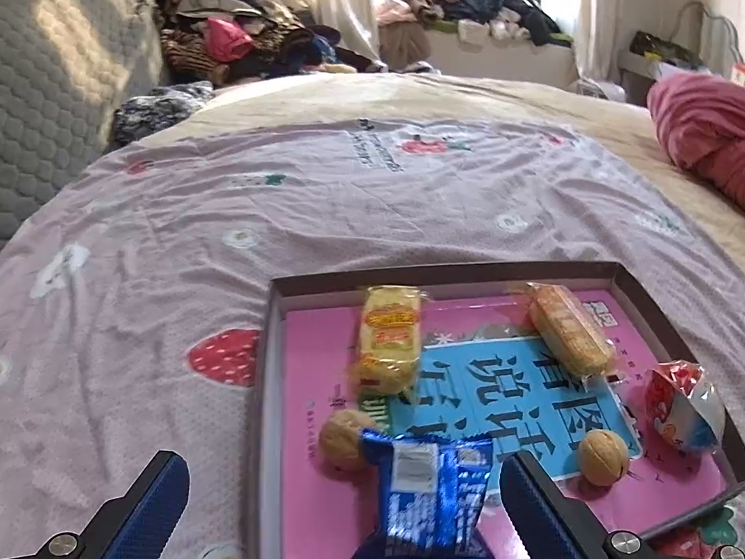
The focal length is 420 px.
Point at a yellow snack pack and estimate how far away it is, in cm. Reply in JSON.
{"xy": [389, 337], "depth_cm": 26.6}
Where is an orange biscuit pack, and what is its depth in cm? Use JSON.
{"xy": [568, 326], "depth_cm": 26.3}
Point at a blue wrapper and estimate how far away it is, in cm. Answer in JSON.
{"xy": [429, 503], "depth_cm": 18.4}
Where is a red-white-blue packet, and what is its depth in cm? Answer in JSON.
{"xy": [683, 408], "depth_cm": 18.9}
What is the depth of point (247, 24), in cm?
129.2
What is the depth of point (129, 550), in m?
0.07
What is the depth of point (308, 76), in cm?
125.2
